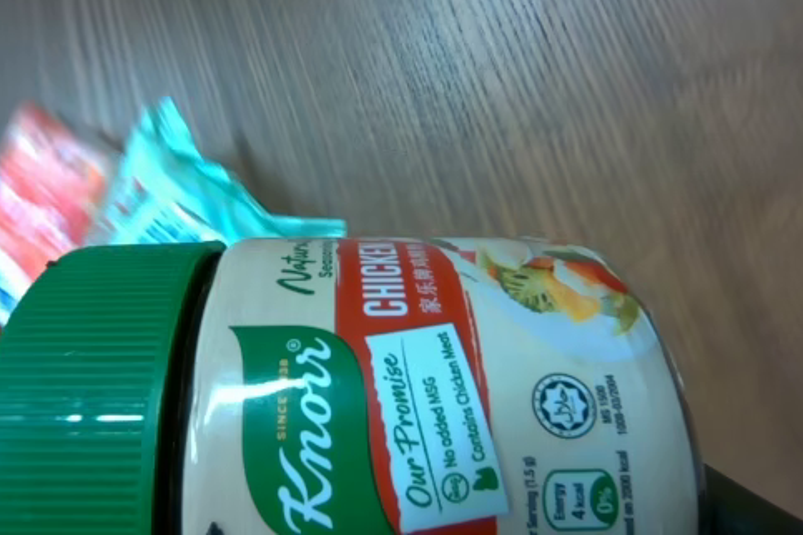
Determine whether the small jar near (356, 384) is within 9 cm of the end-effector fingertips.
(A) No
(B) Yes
B

